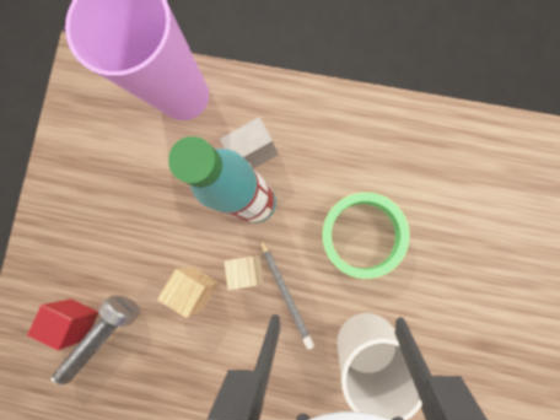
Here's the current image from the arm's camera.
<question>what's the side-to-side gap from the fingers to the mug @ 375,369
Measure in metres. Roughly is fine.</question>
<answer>right by 0.05</answer>
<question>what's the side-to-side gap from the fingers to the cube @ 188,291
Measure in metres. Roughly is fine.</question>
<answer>left by 0.15</answer>
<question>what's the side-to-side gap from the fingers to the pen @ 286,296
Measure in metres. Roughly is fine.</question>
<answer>left by 0.05</answer>
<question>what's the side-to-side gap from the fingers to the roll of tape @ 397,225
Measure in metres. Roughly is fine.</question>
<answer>right by 0.07</answer>
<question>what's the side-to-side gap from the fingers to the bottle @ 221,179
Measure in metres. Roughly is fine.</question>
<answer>left by 0.08</answer>
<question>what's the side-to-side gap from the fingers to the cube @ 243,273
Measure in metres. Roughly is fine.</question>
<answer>left by 0.10</answer>
